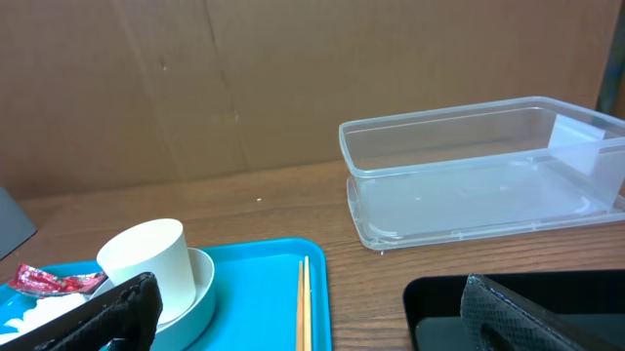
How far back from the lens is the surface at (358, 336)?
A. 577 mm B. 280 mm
B
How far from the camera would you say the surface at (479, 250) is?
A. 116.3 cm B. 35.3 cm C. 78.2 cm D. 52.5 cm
B
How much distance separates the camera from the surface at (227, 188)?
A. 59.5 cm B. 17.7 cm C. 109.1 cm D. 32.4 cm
A
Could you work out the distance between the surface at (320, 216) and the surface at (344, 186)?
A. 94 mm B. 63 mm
A
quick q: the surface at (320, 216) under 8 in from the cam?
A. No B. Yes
A
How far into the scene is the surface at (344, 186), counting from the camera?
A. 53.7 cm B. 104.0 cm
A
